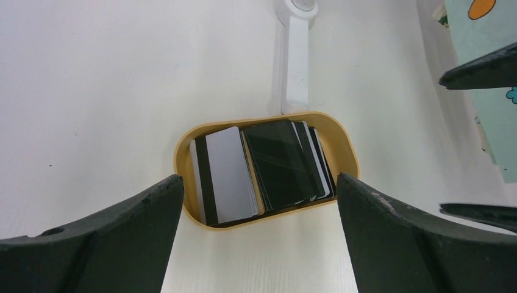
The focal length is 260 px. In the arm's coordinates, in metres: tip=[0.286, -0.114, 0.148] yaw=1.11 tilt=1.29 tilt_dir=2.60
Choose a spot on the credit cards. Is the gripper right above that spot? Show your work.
Credit cards: at (231, 174)
Where the gripper would land: (230, 209)
Offset right in the picture ≈ -0.001 m
Offset up in the picture ≈ 0.032 m
Picture right, in the arm's axes = (cos(yaw), sin(yaw)) = (cos(1.11), sin(1.11)) = (0.445, 0.896)
Picture up, in the arm's axes = (-sin(yaw), cos(yaw)) = (-0.896, 0.445)
Move = offset right × picture right + offset up × picture up = -0.001 × (0.445, 0.896) + 0.032 × (-0.896, 0.445) = (-0.029, 0.013) m
Goal = tip + move = (0.286, -0.114) + (-0.029, 0.013) = (0.257, -0.101) m
Distance to move = √((-0.029)² + 0.013²) = 0.032 m
Lined up (within 0.02 m)? 0.032 ≥ 0.02, so no
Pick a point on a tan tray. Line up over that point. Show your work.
Tan tray: at (348, 152)
Where the gripper would land: (230, 209)
Offset right in the picture ≈ 0.131 m
Offset up in the picture ≈ 0.068 m
Picture right, in the arm's axes = (cos(yaw), sin(yaw)) = (cos(1.11), sin(1.11)) = (0.445, 0.896)
Picture up, in the arm's axes = (-sin(yaw), cos(yaw)) = (-0.896, 0.445)
Move = offset right × picture right + offset up × picture up = 0.131 × (0.445, 0.896) + 0.068 × (-0.896, 0.445) = (-0.003, 0.148) m
Goal = tip + move = (0.286, -0.114) + (-0.003, 0.148) = (0.283, 0.034) m
Distance to move = √((-0.003)² + 0.148²) = 0.148 m
Lined up before moving (within 0.02 m)? 0.148 ≥ 0.02, so no
